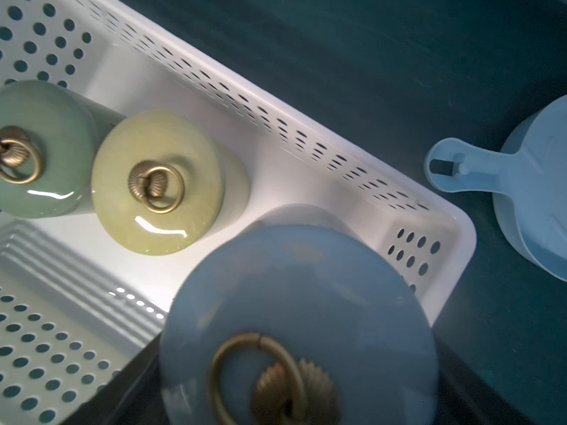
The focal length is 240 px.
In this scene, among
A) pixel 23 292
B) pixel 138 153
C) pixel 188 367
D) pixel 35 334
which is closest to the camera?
pixel 188 367

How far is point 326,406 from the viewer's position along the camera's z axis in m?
0.065

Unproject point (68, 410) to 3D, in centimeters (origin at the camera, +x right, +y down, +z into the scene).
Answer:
(-15.1, 12.9, 17.3)

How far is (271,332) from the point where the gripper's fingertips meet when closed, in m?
0.032

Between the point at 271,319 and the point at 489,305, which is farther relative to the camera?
the point at 489,305

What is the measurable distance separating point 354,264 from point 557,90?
0.920 ft

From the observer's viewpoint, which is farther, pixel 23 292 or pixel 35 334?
pixel 23 292

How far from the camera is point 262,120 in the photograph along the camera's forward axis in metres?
0.172

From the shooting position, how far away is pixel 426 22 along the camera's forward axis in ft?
0.679

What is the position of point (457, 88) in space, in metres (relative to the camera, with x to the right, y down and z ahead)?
(0.155, -0.103, 0.208)

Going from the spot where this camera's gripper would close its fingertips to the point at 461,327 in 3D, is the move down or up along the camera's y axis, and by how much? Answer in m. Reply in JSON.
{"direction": "down", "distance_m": 0.049}

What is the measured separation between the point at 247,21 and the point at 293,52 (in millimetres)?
51

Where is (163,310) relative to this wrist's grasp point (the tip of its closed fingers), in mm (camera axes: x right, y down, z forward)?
(-115, 39, 134)

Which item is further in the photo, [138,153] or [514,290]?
[514,290]

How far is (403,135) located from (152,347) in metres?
0.225

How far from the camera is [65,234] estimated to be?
230 mm

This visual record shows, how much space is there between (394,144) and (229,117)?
151mm

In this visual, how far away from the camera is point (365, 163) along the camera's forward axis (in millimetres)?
135

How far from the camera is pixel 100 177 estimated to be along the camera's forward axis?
13.6 centimetres

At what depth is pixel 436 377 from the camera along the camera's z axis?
7.0 cm

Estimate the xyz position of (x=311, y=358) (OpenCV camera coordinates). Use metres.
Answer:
(0.008, 0.037, 0.067)

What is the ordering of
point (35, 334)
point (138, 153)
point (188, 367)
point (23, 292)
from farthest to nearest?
point (23, 292)
point (35, 334)
point (138, 153)
point (188, 367)

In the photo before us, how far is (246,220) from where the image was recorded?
221 millimetres

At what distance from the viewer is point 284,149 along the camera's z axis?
0.215m

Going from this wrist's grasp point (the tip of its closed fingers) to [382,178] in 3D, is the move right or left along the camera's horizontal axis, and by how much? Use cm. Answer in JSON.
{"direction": "right", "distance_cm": 5.8}

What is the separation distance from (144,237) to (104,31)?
0.601ft

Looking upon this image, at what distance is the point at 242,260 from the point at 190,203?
0.072 meters
